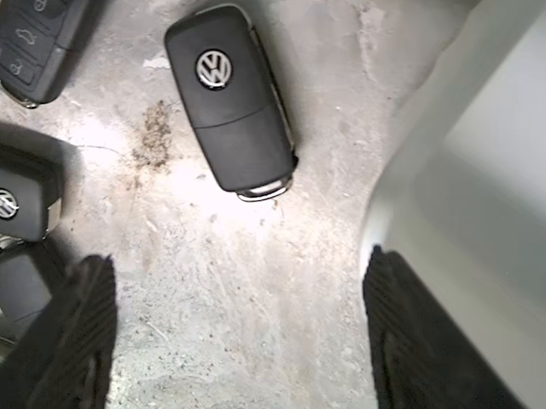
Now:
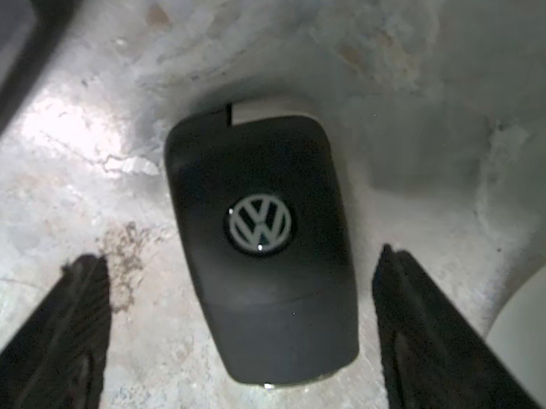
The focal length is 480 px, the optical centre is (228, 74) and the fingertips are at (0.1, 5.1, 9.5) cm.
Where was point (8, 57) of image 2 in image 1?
out of view
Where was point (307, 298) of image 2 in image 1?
[247, 118]
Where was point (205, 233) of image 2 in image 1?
[185, 77]
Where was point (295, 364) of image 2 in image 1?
[252, 169]
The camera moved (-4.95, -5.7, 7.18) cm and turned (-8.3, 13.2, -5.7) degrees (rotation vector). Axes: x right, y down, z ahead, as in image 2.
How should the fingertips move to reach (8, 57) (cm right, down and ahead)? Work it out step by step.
In image 1: out of view, so can't triangulate
Depth: about 8.8 cm
Right of the camera = (x - centre x) * depth / focal length = (8 - 228) * 8.8 / 480 = -4.0 cm
Down from the camera = (y - centre y) * depth / focal length = (57 - 74) * 8.8 / 480 = -0.3 cm
Offset = (right, down, depth) - fingertips = (-4.0, -0.3, 8.8) - (0.1, 5.1, 9.5) = (-4.1, -5.4, -0.7) cm
Between the fingers? no
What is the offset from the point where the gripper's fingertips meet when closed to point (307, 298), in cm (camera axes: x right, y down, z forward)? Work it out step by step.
In image 1: (247, 118)
Lens distortion: small
Corrected for the turn = (247, 118) rotated by (8.3, -13.2, 5.7) degrees = (134, 44)
Shift in y = 44 - 298 = -254 px
Pixels from centre = 44 - 74 = -30 px
Depth = (focal length * move down - pixels from centre * move ahead) / shift = (480 * (-5.7) - (-30) * 7.18) / (-254) = (-2736 - (-215.4)) / (-254) = -2520.6 / (-254) = 9.9 cm
Right of the camera: about 1.6 cm
Down from the camera: about 4.3 cm
Offset = (right, down, depth) - fingertips = (1.6, 4.3, 9.9) - (0.1, 5.1, 9.5) = (1.5, -0.8, 0.4) cm
Between the fingers? maybe
